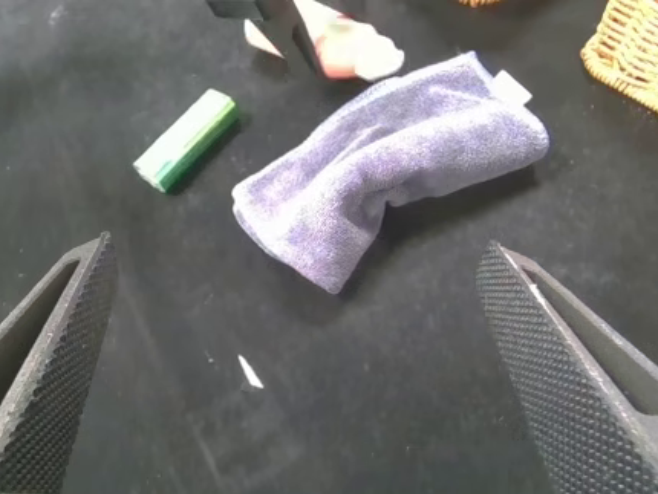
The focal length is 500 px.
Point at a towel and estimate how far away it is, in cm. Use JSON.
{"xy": [395, 161], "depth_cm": 26.0}
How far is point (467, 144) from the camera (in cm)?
26.5
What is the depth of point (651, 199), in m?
0.260
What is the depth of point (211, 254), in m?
0.318
